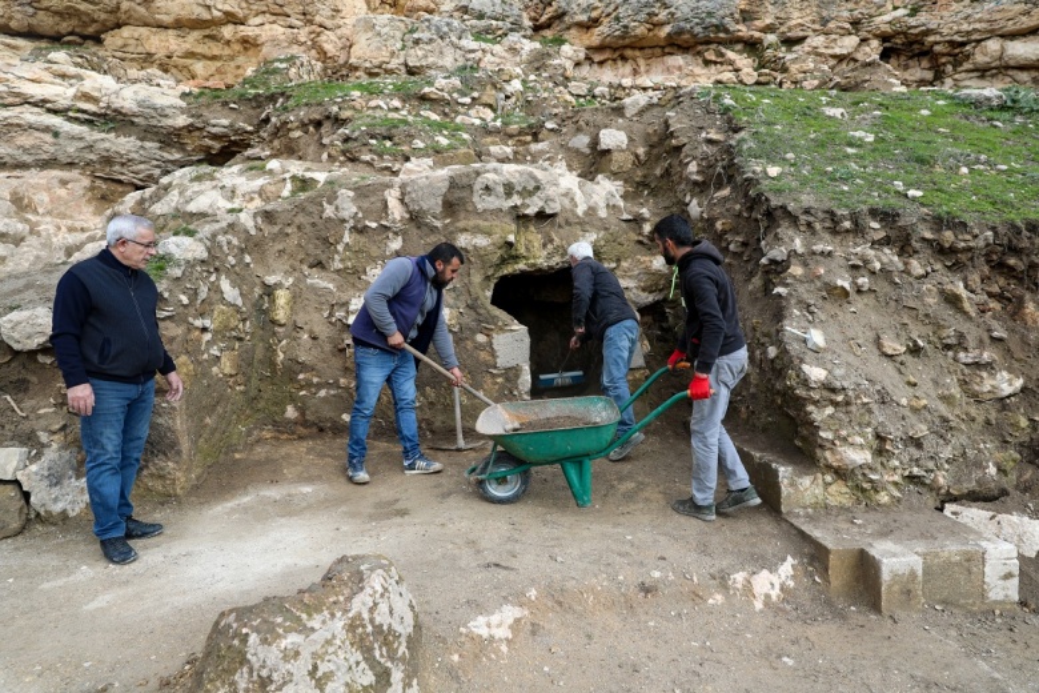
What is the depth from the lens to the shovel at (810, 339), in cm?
416.2
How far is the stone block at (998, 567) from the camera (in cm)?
340.6
